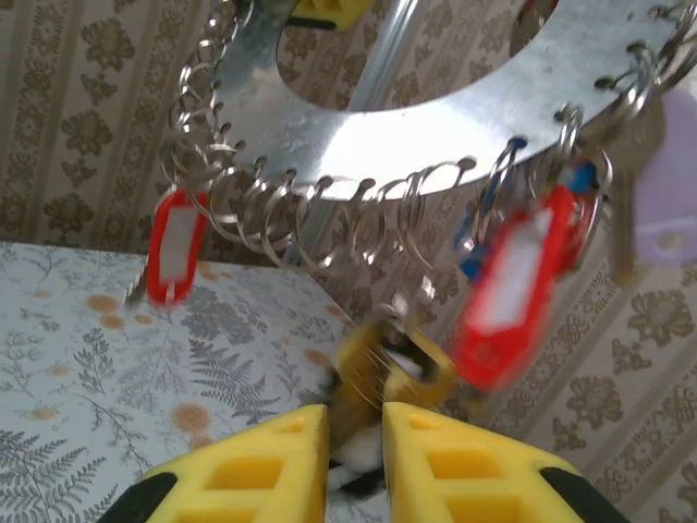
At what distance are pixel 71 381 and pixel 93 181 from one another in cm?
38.4

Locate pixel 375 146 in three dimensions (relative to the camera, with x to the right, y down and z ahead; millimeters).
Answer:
(6, -28, 105)

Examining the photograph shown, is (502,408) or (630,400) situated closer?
(630,400)

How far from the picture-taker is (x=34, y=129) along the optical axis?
60.2 centimetres

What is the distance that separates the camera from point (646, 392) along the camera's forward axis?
0.515 m

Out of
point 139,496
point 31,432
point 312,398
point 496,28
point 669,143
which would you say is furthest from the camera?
point 496,28

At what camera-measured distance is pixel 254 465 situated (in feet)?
0.234

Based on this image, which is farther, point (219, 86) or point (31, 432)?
point (31, 432)

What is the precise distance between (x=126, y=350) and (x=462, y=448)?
0.518 m

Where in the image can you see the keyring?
(436,131)

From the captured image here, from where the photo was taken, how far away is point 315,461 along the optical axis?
0.069 meters

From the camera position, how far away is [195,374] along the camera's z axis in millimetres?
512

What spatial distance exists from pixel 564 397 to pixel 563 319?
105 mm

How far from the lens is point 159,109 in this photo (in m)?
0.686

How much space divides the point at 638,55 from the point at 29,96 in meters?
0.728

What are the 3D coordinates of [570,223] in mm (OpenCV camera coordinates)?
(48, -8, 93)

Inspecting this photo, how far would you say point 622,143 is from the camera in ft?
0.307

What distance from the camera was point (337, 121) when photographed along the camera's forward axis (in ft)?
0.372
